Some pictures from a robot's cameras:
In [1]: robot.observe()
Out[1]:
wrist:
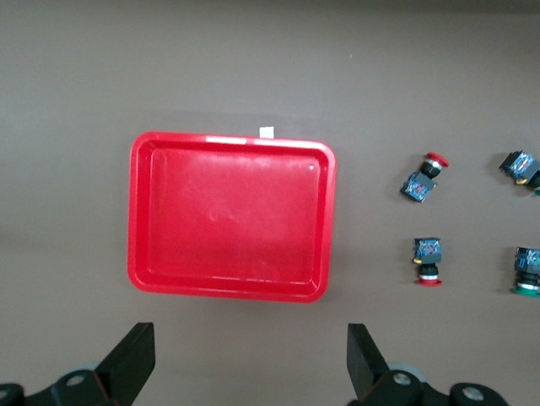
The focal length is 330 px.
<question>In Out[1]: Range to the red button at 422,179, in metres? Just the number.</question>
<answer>0.531</answer>
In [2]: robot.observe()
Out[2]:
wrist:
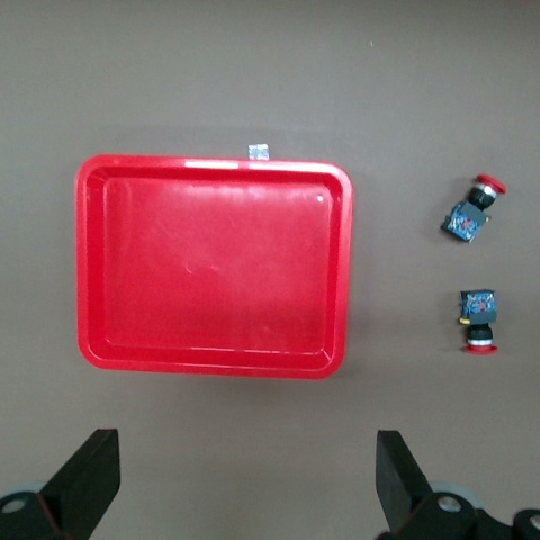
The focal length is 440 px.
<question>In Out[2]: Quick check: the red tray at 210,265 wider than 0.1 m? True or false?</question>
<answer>true</answer>
